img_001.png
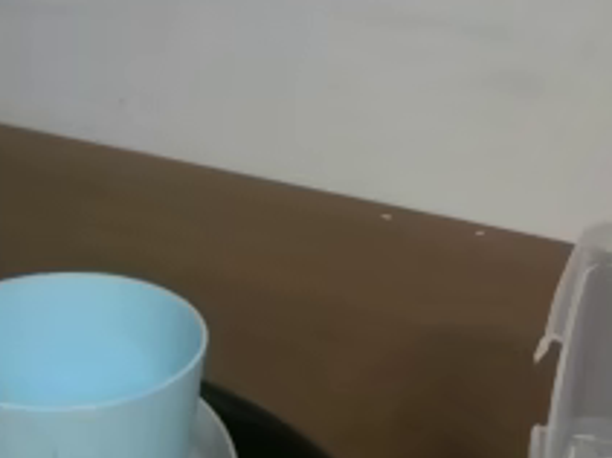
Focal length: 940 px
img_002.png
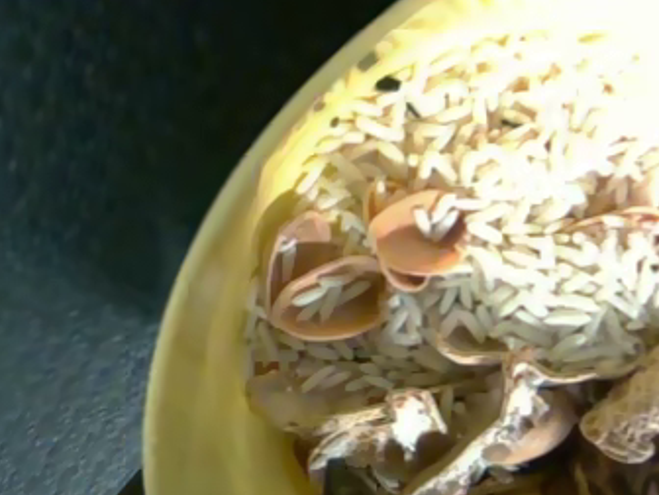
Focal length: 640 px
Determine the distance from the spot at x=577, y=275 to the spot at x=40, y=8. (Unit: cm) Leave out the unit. 9.7
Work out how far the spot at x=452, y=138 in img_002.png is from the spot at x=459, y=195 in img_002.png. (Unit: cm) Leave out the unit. 0.9
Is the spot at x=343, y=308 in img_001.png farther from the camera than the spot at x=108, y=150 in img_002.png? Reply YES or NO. YES
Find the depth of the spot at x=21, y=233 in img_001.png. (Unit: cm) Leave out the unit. 56.5
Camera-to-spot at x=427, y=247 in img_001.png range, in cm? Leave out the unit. 58.7
